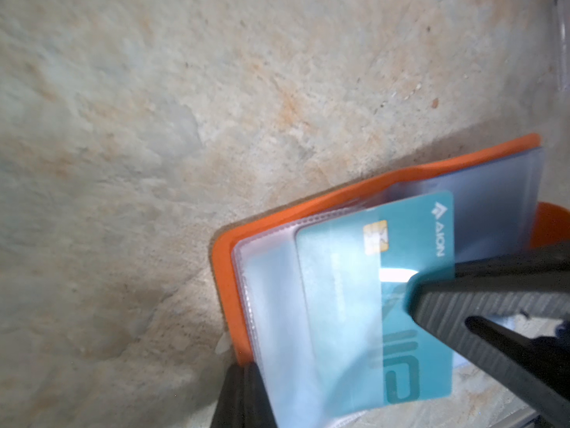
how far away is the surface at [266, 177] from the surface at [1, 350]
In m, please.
0.082 m
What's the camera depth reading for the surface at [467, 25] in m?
0.118 m
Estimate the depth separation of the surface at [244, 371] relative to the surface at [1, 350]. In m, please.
0.032 m
